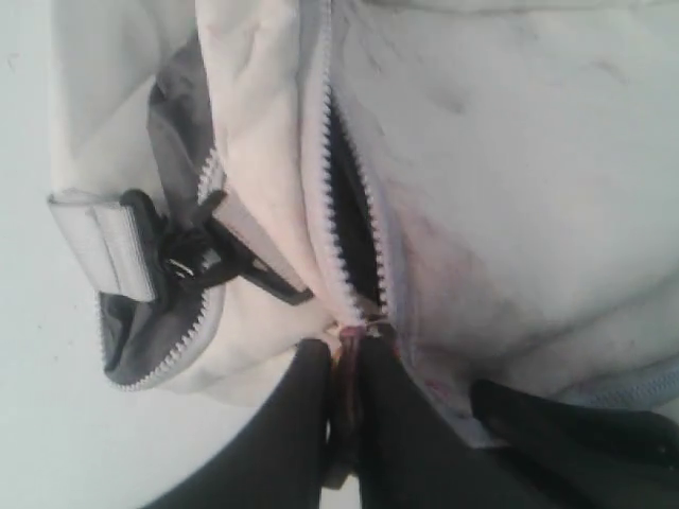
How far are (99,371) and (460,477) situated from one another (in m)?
0.249

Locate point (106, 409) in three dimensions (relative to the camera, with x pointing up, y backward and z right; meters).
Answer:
(-0.092, -0.269, -0.118)

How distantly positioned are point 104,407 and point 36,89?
0.554 feet

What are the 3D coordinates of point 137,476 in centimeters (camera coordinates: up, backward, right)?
(-12.6, -27.0, -10.3)

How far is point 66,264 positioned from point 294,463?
0.791ft

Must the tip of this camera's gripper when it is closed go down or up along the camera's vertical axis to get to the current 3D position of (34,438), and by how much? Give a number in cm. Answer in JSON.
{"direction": "down", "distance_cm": 7.0}

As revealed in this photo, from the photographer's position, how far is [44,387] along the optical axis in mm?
263

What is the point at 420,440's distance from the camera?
0.249 ft

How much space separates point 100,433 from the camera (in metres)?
0.267

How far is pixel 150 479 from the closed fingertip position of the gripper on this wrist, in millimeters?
205

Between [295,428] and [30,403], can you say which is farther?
[30,403]

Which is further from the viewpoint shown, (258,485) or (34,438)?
(34,438)

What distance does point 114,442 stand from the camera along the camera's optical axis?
0.269 metres

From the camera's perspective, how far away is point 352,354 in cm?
10.5

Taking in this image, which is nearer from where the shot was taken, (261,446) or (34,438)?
(261,446)

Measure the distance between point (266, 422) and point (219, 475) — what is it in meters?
0.015

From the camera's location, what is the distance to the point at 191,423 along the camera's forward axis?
0.917ft

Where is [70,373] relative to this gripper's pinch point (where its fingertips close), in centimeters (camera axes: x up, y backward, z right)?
(-4.0, -14.7, -13.7)

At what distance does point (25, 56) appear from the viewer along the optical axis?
0.907ft

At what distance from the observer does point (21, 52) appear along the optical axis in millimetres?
276

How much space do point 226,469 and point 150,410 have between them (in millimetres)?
233

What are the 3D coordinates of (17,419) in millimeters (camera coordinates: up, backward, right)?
(-92, -258, -157)

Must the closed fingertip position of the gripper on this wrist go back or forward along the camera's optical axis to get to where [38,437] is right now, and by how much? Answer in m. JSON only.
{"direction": "forward", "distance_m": 0.140}

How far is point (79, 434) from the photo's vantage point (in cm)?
26.5

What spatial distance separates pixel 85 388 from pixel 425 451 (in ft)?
0.803
